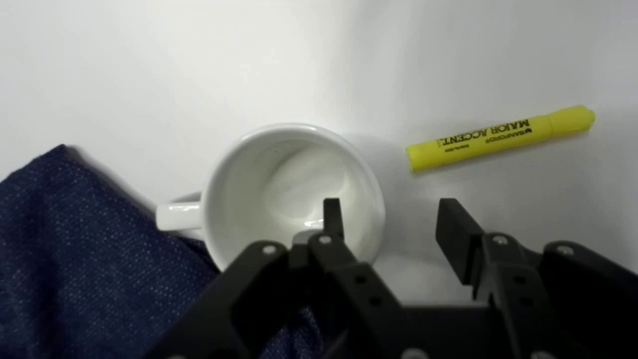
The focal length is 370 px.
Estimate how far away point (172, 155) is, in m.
0.271
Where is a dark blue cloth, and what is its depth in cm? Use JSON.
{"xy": [85, 259], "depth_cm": 25.6}
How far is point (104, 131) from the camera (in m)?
0.270
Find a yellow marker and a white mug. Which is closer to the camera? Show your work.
Yellow marker: pixel (501, 137), depth ≈ 23.7 cm
White mug: pixel (294, 165), depth ≈ 26.5 cm
Comparison: 23.7 < 26.5
Answer: yellow marker
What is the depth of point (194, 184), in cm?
27.4
